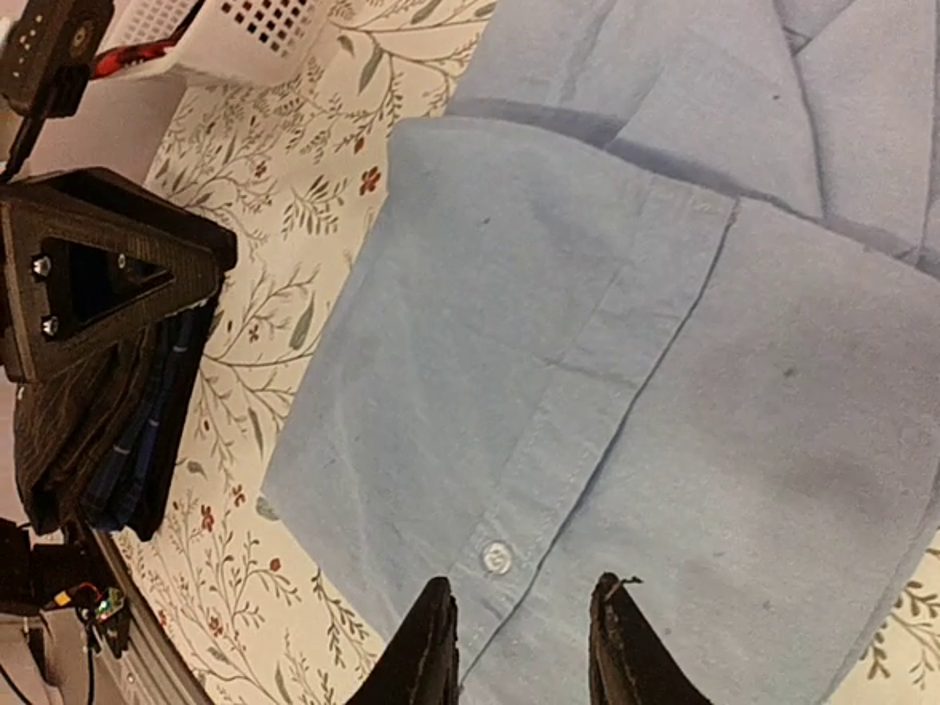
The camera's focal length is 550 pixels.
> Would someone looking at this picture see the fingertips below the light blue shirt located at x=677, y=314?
yes
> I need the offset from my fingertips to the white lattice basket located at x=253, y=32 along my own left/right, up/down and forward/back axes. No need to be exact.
left by 18 cm, then up by 13 cm, then forward by 30 cm
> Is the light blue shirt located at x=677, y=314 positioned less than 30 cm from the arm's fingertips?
yes
